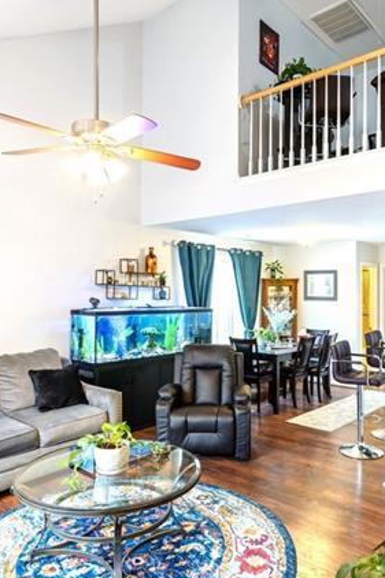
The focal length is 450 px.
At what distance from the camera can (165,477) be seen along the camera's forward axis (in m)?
2.62

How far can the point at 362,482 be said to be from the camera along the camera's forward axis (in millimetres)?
3481

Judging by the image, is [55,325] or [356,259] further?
[356,259]

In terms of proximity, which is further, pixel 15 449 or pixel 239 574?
pixel 15 449

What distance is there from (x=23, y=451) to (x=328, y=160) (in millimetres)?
3538

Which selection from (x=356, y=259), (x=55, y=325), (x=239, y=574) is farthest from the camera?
(x=356, y=259)

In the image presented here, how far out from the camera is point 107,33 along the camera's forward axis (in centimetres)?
556

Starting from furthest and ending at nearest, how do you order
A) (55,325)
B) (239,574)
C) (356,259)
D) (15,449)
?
(356,259) → (55,325) → (15,449) → (239,574)

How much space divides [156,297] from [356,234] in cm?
321

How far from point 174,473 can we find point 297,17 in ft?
19.0

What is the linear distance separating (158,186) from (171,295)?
1500 millimetres

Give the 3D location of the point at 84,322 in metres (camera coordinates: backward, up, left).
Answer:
(-4.86, -0.37, 1.15)

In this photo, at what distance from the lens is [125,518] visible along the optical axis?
2904mm

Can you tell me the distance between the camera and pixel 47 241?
4.92 meters

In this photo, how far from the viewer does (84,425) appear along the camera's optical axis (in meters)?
3.91

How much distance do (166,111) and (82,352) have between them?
3.08 m

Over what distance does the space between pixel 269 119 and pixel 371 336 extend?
3.61m

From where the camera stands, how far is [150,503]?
2.22 m

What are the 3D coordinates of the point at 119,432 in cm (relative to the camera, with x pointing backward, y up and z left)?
(-267, -86, 43)

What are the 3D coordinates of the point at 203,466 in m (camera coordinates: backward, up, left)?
(-3.85, -1.54, -0.10)

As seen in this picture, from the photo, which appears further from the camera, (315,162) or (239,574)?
(315,162)

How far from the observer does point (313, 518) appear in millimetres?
2907

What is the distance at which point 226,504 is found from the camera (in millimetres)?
3102
